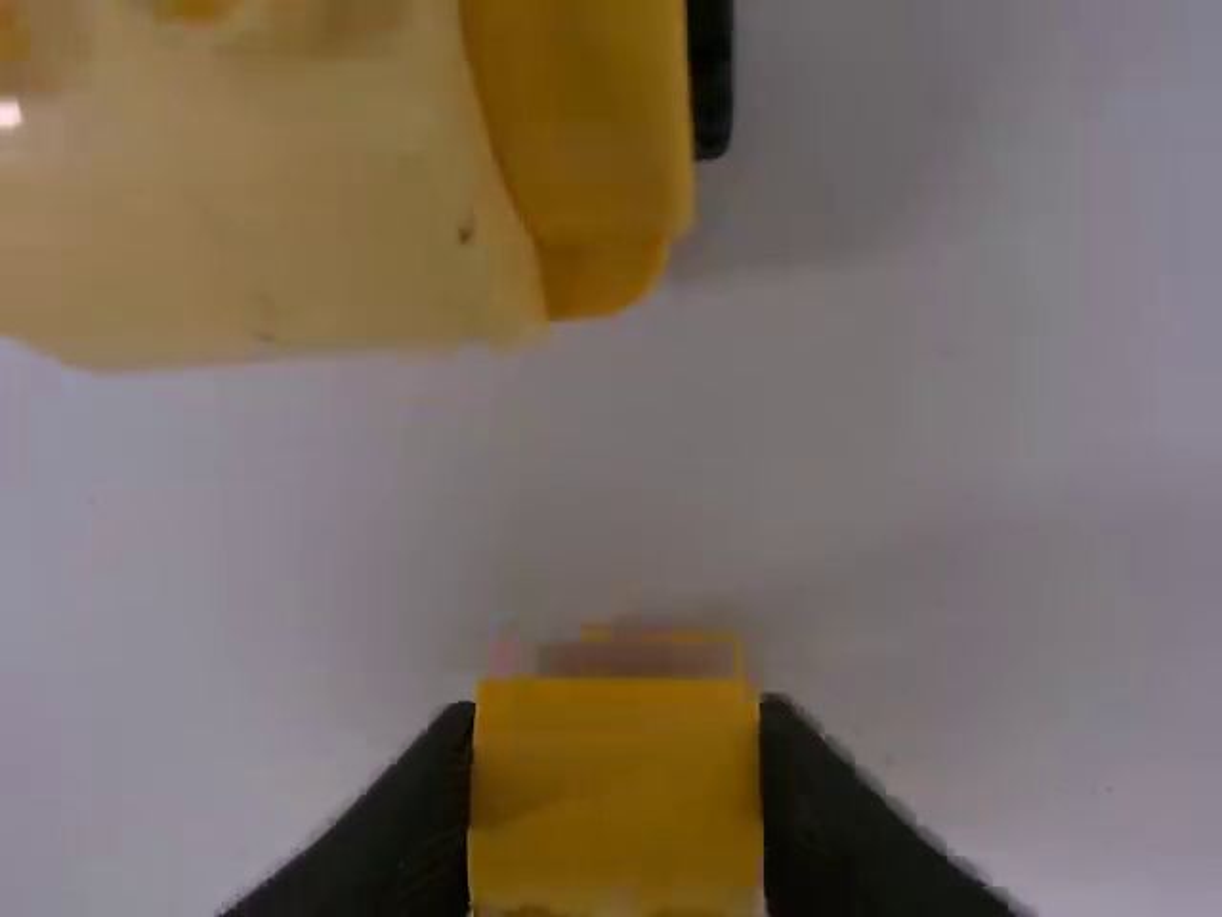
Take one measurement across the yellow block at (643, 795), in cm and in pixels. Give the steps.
Actual span ≈ 3.1 cm
Edge pixels: (470, 795), (760, 795)
Span in pixels = 760 - 470 = 290 px
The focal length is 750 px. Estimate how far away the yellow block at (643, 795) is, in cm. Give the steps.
Distance from the camera = focal length * actual span / span in pixels = 750 * 3.1 / 290 = 8.0 cm
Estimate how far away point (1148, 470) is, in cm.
8.0
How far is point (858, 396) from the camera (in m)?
0.08
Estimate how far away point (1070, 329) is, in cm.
7.3
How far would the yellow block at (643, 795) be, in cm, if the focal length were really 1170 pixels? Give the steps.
Distance from the camera = focal length * actual span / span in pixels = 1170 * 3.1 / 290 = 12.5 cm
